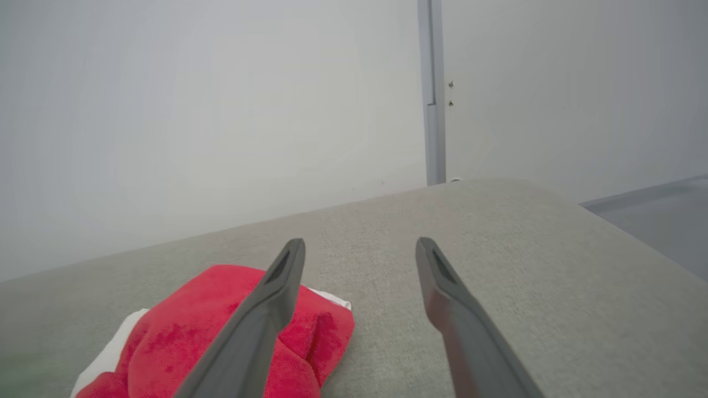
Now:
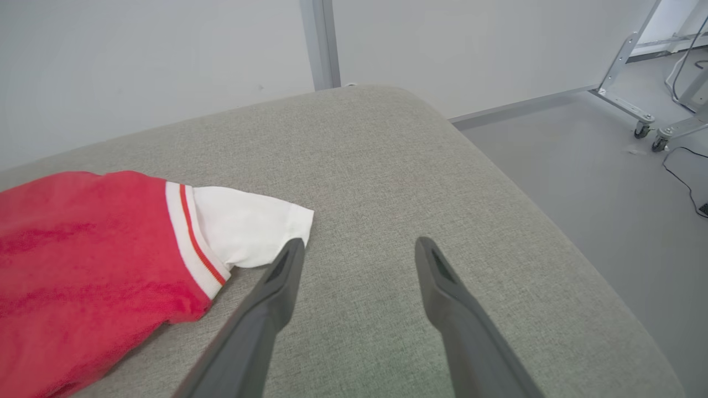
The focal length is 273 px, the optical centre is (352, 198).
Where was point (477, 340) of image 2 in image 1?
on the gripper
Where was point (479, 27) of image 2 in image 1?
[580, 123]
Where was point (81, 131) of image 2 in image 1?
[237, 210]
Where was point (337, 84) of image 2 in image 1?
[443, 181]
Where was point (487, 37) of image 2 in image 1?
[589, 132]
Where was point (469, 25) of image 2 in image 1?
[569, 122]
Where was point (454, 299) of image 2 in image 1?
on the gripper
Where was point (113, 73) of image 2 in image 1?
[273, 167]
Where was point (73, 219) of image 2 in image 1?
hidden
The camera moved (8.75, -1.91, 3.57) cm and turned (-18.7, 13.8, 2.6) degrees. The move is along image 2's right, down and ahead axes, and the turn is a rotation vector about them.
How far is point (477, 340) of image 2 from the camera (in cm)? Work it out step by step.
Same point in image 1: it moves with the camera, so can't triangulate
Depth ≈ 6.6 cm
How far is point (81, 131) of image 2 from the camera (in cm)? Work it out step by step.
Same point in image 1: (237, 210)
Lens distortion: too large to triangulate
Depth ≈ 43.3 cm
